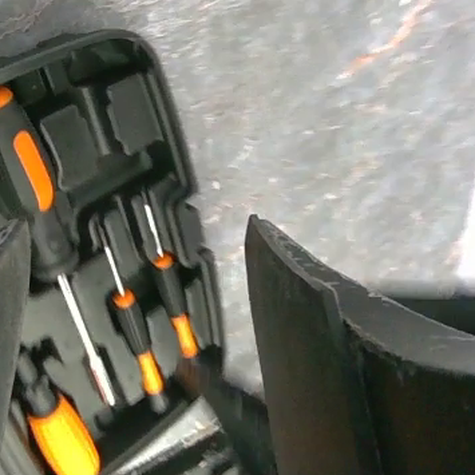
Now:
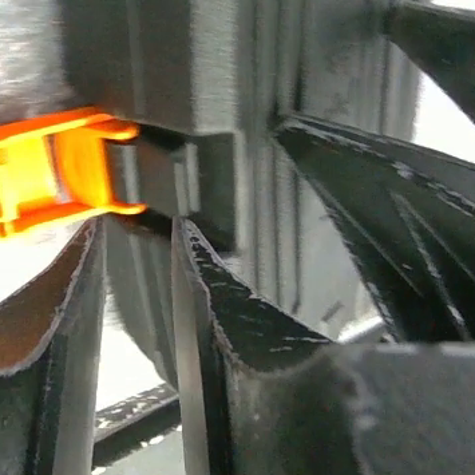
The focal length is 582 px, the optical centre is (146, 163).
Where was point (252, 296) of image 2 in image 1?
on the gripper
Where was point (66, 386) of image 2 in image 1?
on the gripper
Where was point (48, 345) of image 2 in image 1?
on the gripper
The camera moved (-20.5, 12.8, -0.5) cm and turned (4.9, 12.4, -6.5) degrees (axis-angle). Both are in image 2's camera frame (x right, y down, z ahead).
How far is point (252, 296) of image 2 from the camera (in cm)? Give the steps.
Match in image 1: it moves with the camera, so can't triangulate
Estimated depth ≈ 9.4 cm
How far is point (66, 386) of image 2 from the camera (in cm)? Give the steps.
Match in image 1: it moves with the camera, so can't triangulate
Estimated depth ≈ 7.5 cm
